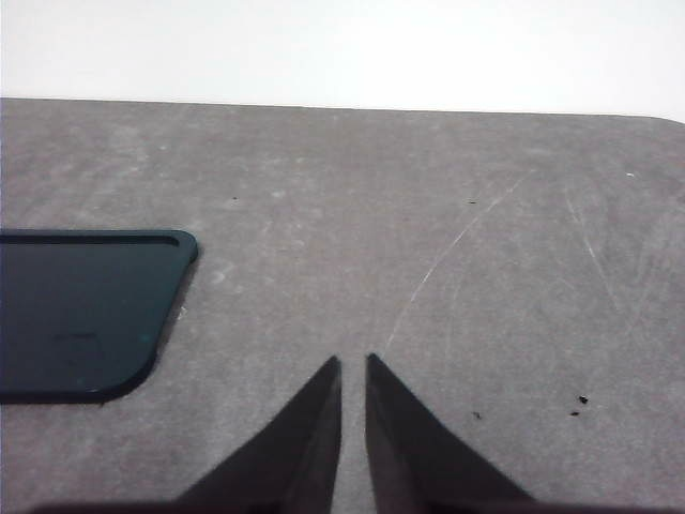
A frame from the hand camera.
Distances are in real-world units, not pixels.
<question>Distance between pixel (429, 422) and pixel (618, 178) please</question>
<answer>52.7 cm</answer>
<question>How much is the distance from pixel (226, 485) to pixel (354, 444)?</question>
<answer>17.8 cm</answer>
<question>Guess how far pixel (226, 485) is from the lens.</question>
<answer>7.0 cm</answer>
